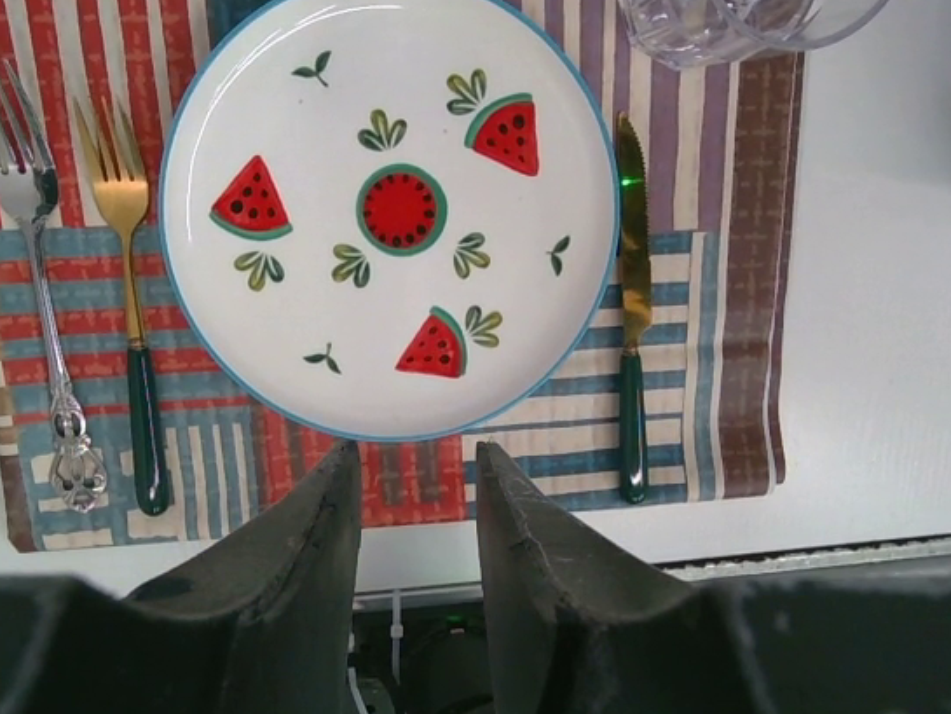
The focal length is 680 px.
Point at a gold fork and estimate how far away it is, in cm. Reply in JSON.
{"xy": [116, 170], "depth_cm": 30.2}
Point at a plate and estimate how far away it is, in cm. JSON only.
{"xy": [391, 184], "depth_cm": 31.4}
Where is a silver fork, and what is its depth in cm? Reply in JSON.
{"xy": [23, 171], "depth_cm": 29.6}
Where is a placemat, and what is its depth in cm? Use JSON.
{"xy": [124, 23], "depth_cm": 29.1}
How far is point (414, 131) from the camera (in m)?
0.31
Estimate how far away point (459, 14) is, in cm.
29.3
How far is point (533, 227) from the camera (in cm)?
32.6
